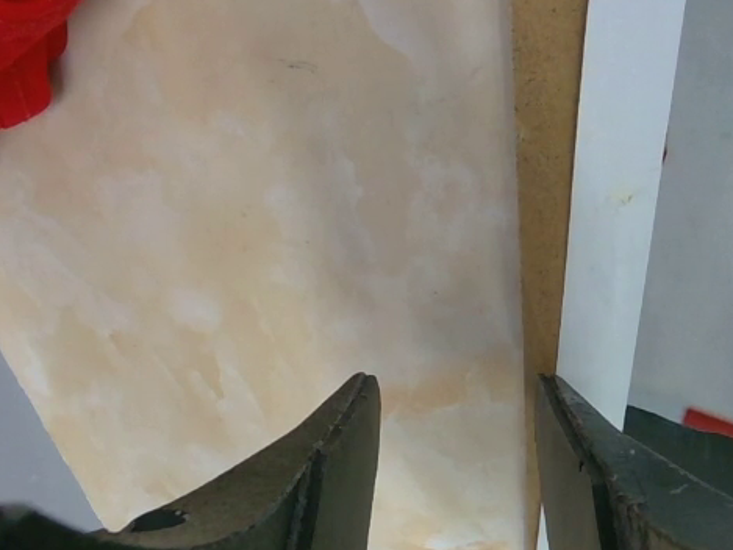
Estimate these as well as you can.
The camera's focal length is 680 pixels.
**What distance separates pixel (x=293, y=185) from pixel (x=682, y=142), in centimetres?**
8.7 centimeters

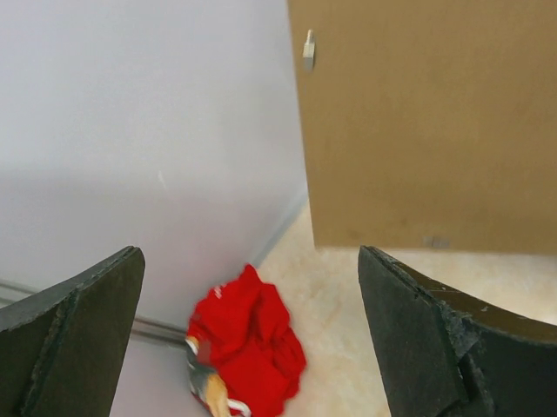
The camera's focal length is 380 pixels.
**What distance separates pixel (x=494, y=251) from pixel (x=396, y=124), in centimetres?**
14.2 centimeters

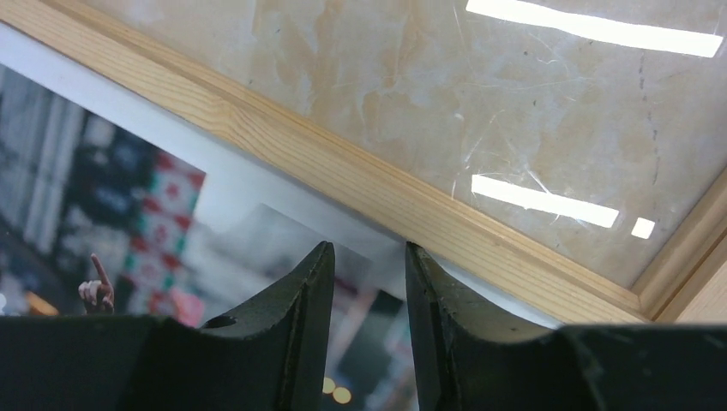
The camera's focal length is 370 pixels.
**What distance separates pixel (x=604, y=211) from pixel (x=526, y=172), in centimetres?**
3.3 centimeters

